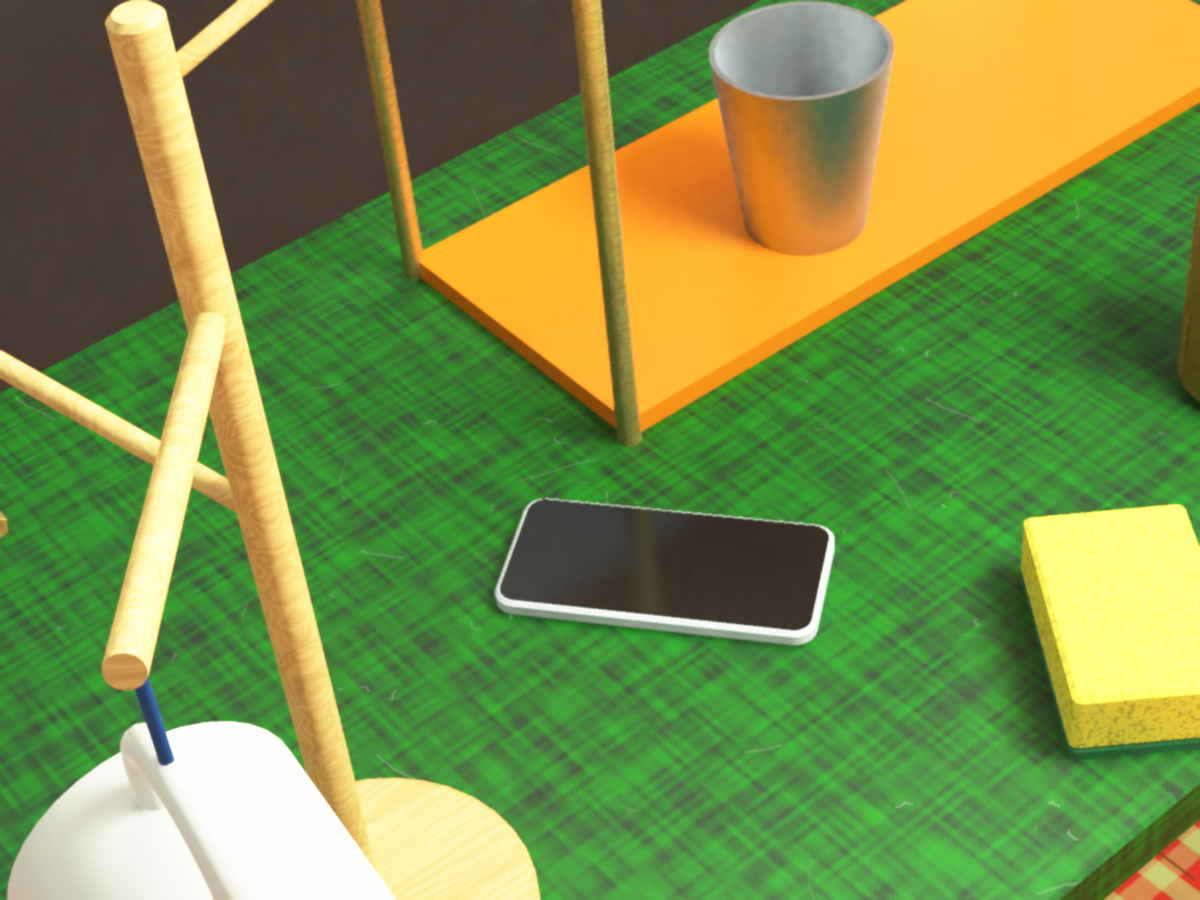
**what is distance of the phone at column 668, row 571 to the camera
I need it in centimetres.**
94.4 cm.

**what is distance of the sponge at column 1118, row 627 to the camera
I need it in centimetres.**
86.0 cm.

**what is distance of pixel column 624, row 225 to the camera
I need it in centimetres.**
113.2 cm.

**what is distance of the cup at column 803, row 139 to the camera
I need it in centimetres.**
104.0 cm.

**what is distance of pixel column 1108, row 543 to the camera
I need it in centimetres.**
89.5 cm.

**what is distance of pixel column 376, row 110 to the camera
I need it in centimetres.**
106.3 cm.

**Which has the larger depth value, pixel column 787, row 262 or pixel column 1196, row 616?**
Pixel column 787, row 262.

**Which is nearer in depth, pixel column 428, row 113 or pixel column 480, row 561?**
Pixel column 480, row 561.

